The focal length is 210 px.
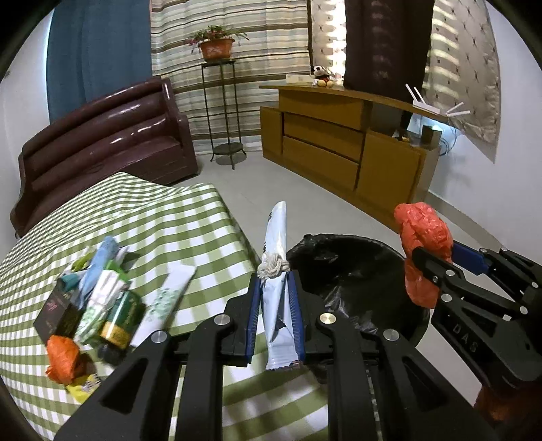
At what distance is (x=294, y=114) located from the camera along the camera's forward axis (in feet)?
4.13

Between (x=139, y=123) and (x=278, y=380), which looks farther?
(x=139, y=123)

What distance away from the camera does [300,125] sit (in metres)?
1.27

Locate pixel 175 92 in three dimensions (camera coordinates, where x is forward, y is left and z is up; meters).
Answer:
(1.618, 1.004, 1.381)

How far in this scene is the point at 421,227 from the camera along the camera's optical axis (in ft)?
0.43

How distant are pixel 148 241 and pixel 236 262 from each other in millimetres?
119

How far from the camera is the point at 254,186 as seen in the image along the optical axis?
1.47 m

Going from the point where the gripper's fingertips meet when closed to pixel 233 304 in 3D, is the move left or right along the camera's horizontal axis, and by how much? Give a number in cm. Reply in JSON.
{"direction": "left", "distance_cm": 1.8}

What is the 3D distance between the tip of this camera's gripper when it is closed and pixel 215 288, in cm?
6.5

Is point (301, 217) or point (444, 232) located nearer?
point (444, 232)

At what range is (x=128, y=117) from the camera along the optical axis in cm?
141.7

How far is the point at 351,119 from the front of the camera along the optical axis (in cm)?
91.5

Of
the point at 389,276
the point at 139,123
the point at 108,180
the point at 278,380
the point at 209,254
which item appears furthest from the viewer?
the point at 139,123

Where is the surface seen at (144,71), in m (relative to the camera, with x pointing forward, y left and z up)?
(1.339, 1.318, 1.586)

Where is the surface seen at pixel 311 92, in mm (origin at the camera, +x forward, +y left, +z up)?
(1018, -218, 788)

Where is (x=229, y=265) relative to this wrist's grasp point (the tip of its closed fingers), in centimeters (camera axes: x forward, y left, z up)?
(5.7, 4.1, 0.0)

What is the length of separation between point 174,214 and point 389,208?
42.24 inches

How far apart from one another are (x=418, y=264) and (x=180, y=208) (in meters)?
0.28

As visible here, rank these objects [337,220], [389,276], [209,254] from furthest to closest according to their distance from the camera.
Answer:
1. [337,220]
2. [389,276]
3. [209,254]

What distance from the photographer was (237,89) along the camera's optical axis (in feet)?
5.13

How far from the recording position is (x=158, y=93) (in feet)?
4.93

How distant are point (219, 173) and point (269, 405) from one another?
1.75 metres

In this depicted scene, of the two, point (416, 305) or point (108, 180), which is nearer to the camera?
point (416, 305)

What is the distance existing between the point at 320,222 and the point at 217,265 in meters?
1.00

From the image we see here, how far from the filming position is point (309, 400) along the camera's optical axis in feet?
0.32

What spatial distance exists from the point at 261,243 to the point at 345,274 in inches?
28.54

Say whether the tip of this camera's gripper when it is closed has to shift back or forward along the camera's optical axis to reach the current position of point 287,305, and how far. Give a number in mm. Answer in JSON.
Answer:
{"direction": "back", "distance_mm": 35}
